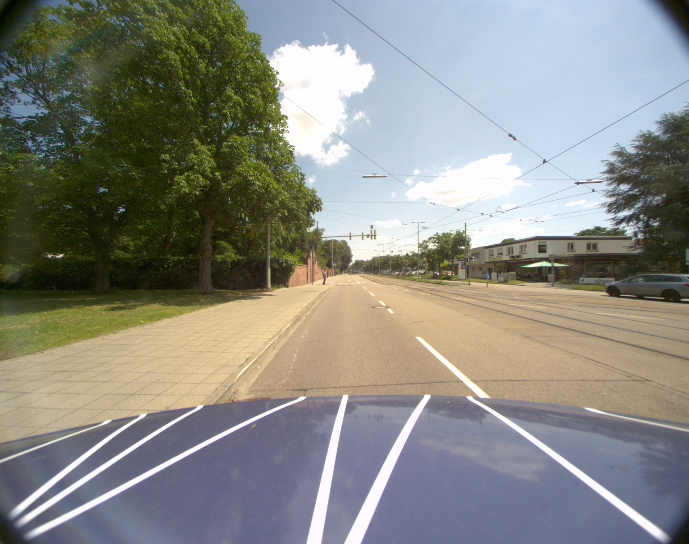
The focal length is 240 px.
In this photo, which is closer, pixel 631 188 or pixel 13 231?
pixel 13 231

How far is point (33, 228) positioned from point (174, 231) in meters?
8.09

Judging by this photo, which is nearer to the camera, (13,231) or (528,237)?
(13,231)

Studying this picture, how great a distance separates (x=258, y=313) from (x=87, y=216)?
44.6 ft

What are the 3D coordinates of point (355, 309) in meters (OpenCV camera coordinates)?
(0.39, 1.37, 9.44)

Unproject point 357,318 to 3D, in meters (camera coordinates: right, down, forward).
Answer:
(0.40, 1.49, 8.33)

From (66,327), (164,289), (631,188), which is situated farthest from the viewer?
(631,188)

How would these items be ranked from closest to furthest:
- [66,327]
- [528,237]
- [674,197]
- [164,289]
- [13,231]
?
[66,327]
[13,231]
[164,289]
[674,197]
[528,237]

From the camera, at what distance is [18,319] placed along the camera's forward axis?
6.96 m

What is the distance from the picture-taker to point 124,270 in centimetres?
1702

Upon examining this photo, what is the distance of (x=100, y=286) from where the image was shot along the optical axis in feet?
44.1

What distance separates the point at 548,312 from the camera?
8936mm

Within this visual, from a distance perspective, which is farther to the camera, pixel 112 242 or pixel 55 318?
pixel 112 242

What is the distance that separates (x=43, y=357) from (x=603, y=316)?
14.5 metres

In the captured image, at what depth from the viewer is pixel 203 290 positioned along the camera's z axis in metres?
13.4

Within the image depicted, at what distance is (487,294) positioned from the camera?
48.9ft

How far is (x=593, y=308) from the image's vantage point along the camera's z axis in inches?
377

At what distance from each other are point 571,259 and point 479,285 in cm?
2265

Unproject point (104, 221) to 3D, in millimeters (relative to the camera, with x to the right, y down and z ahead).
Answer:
(-12284, -2732, 12332)

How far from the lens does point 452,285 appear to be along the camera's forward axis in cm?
2366

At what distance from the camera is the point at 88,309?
906 centimetres

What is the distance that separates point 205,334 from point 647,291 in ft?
70.8

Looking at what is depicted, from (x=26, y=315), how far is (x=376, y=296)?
13361mm
